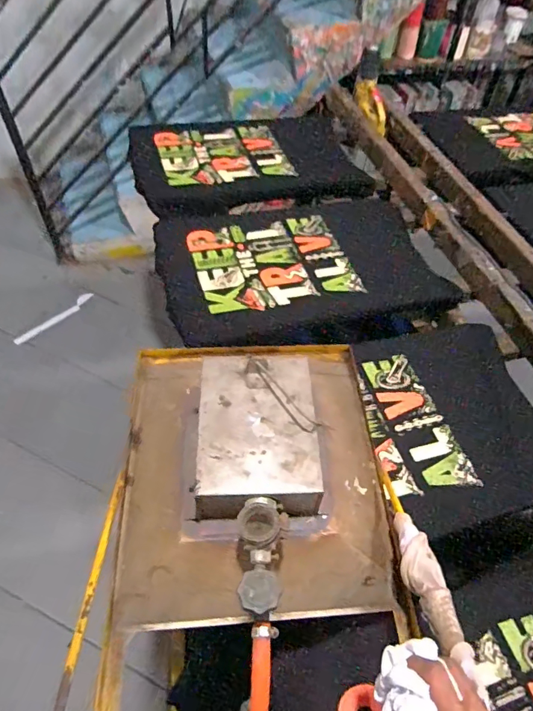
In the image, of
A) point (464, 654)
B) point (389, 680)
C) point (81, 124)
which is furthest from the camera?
point (81, 124)

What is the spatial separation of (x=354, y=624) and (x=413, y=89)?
215.4 centimetres

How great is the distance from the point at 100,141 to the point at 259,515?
6.456 feet

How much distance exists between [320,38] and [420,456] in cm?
167.5

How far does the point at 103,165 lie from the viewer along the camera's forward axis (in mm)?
2062

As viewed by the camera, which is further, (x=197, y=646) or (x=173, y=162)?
(x=173, y=162)

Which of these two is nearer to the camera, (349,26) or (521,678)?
(521,678)

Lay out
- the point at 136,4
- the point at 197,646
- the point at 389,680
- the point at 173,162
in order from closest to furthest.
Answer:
the point at 389,680 < the point at 197,646 < the point at 173,162 < the point at 136,4

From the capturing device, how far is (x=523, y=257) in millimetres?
1025

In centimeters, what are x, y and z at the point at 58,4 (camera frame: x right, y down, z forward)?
(-67.6, -114.1, 169.1)

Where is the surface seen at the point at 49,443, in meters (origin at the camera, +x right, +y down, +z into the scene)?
(-0.915, 0.387, 1.989)

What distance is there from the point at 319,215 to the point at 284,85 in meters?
0.98

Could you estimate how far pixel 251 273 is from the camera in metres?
1.00

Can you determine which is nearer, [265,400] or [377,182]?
[265,400]

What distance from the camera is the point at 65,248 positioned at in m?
2.11

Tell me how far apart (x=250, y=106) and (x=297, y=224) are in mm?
1038

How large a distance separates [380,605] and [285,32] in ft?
6.27

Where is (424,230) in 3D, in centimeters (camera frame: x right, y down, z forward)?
(37.5, -28.6, 108.8)

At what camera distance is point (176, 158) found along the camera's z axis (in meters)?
1.23

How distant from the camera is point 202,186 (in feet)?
3.86

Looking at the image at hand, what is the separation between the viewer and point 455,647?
40.5 cm

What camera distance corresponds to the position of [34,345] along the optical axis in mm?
1960

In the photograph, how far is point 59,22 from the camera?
67.87 inches
